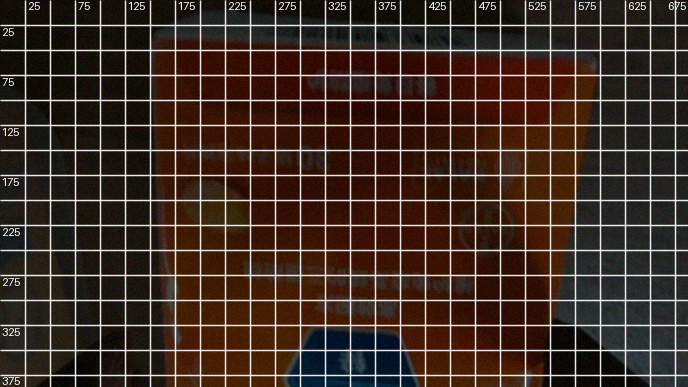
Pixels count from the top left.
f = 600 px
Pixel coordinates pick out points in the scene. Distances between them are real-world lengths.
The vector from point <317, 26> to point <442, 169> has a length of three centimetres.
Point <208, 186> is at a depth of ten centimetres.
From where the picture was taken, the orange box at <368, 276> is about ten centimetres away.
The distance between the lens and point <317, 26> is eleven centimetres.
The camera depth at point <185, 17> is eleven centimetres.
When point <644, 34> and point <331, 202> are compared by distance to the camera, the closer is point <331, 202>.
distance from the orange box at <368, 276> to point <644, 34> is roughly eight centimetres
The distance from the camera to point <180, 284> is ten centimetres.
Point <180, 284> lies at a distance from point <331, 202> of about three centimetres.
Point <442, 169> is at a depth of nine centimetres.
